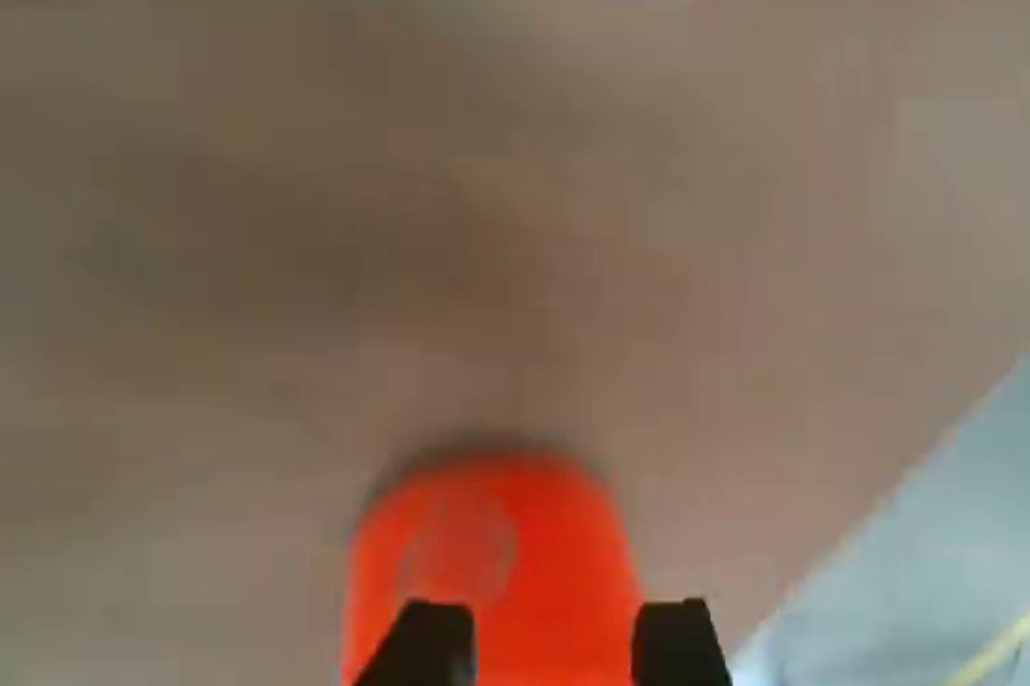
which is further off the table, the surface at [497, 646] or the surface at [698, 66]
the surface at [497, 646]
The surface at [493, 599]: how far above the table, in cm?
12.1 centimeters
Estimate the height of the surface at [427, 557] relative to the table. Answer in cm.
8.3 centimeters
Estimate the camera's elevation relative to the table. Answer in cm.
35.0 centimeters
